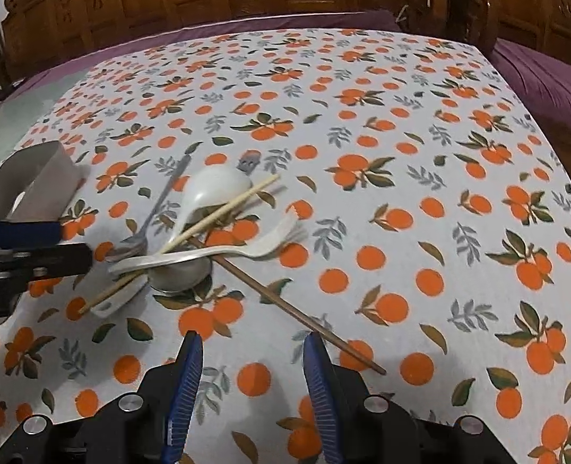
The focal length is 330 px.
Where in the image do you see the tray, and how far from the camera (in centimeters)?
(42,179), 26.1 centimeters

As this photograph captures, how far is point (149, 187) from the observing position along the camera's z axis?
0.298 meters

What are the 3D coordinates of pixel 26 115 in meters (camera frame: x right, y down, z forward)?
(-0.590, -0.293, 0.550)

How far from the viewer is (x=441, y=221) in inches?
9.41

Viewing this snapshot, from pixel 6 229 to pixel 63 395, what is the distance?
4.96 inches

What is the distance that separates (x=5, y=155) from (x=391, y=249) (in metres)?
0.664

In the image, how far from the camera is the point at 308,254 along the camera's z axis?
231mm

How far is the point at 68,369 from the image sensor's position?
18.5 centimetres

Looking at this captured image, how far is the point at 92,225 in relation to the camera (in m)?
0.274

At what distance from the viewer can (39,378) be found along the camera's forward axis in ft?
0.590

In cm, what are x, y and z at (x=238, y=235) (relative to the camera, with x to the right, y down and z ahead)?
(-3.6, 0.3, 24.8)

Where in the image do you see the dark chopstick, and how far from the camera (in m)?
[297, 316], 0.200 m

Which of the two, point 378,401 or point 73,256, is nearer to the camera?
point 378,401

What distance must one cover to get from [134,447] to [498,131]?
419 millimetres

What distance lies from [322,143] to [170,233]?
0.165 metres

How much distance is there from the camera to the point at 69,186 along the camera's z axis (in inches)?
11.85

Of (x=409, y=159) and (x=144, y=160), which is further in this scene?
(x=144, y=160)

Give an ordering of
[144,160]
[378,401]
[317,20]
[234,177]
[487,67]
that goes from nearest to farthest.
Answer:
1. [378,401]
2. [234,177]
3. [144,160]
4. [487,67]
5. [317,20]

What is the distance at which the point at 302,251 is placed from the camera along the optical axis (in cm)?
23.2
